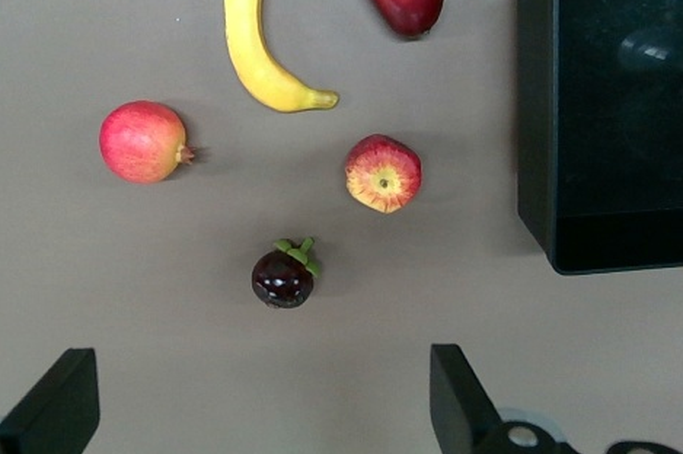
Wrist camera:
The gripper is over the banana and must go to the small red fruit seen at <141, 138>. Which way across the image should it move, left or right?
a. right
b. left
b. left
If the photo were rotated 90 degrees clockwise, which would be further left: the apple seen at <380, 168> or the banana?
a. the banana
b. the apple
b. the apple
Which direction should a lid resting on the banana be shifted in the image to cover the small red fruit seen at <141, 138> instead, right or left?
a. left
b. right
a. left
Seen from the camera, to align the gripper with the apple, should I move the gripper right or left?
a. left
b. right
b. right
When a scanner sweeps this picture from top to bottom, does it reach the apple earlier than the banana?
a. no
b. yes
a. no
